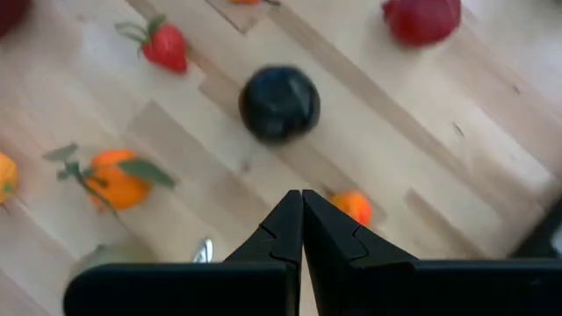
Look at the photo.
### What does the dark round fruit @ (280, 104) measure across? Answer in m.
0.053 metres

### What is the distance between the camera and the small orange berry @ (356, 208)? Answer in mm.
208 millimetres

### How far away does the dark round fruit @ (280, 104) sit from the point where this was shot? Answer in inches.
7.2 inches

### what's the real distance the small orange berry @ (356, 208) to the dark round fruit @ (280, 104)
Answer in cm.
9.4 centimetres

